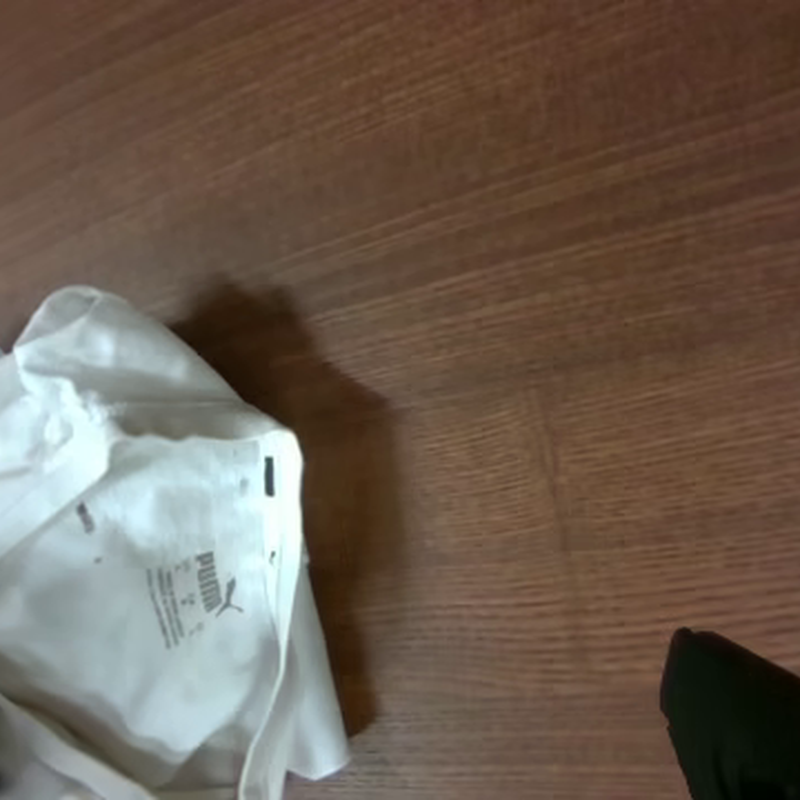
<question>How far to go forward till I'm level with the white garment located at (76, 523) in centimeters? Round it.</question>
<answer>Still 14 centimetres.</answer>
<question>If I wanted my jaws lined up with the white garment located at (76, 523), how far would I slide sideways in centimeters? Round it.</question>
<answer>That's 9 centimetres left.</answer>
